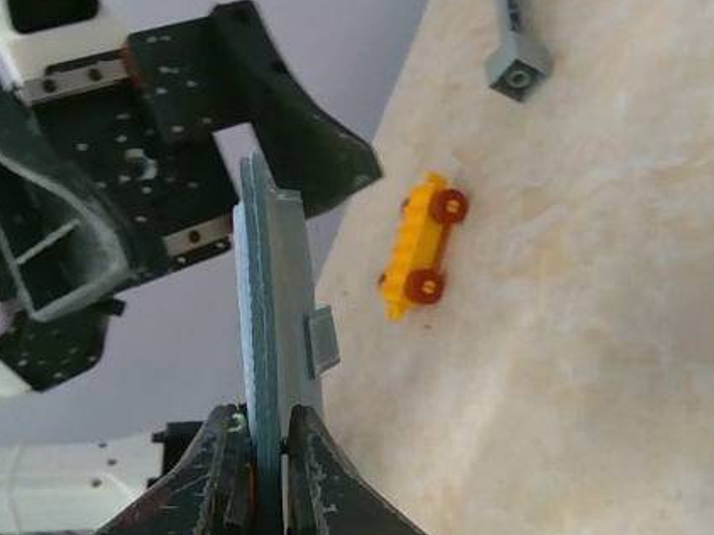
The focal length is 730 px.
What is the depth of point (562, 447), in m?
0.394
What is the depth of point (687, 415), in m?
0.328
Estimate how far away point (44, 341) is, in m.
0.408
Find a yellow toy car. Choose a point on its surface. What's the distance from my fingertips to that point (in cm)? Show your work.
Where the fingertips would meet: pixel (270, 419), depth ≈ 14.9 cm
Yellow toy car: pixel (435, 204), depth ≈ 56.1 cm
Ahead = object depth - fingertip depth = 56.1 - 14.9 = 41.2 cm
Right of the fingertips ≈ 11.6 cm
Down from the fingertips ≈ -10.8 cm
Total distance = √(ahead² + right² + down²) = √(41.2² + 11.6² + (-10.8)²) = 44.1 cm
